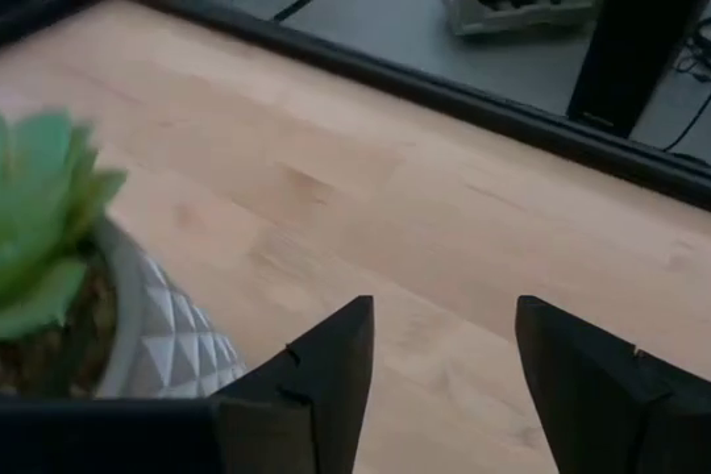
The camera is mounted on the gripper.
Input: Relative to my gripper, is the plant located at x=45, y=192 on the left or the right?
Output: Left
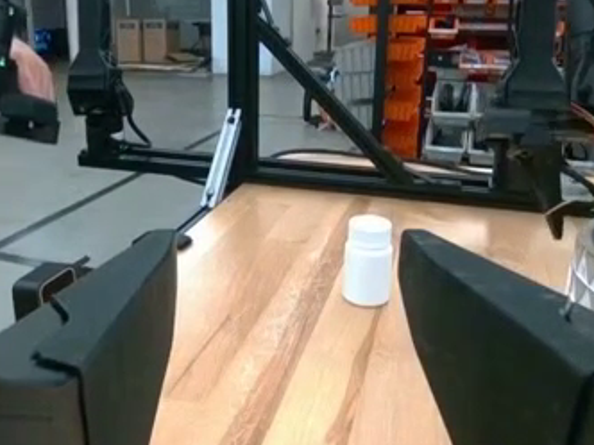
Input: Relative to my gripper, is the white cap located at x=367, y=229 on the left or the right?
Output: Right
